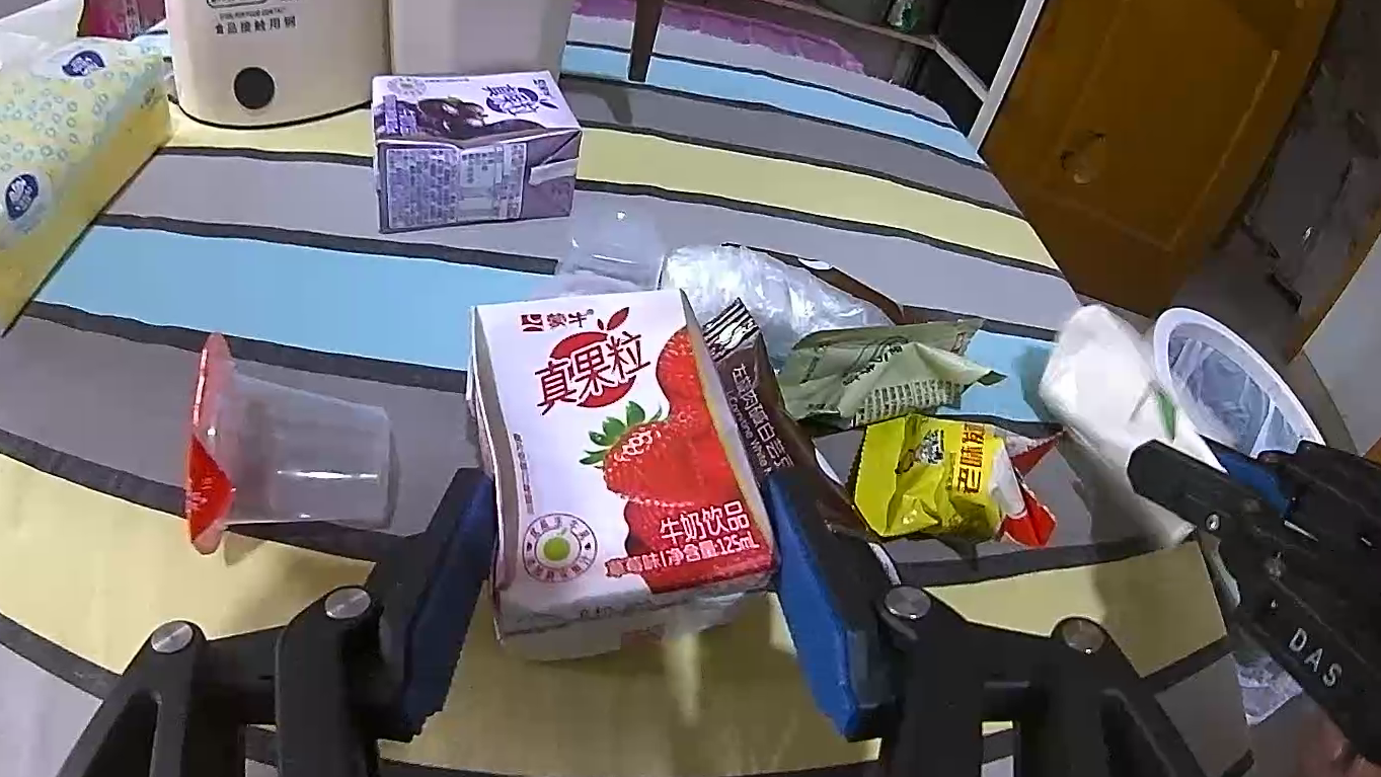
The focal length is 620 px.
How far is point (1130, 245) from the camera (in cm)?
112.5
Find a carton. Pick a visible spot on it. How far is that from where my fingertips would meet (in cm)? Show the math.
Where the fingertips would meet: pixel (629, 480), depth ≈ 13.1 cm
Carton: pixel (628, 498), depth ≈ 11.3 cm
Forward = object depth − fingertip depth = 11.3 − 13.1 = -1.8 cm
Right of the fingertips ≈ 0.0 cm
Down from the fingertips ≈ -0.1 cm
Distance = √(forward² + right² + down²) = √((-1.8)² + 0.0² + (-0.1)²) = 1.8 cm
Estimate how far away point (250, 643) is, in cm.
6.8
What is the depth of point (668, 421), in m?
0.124
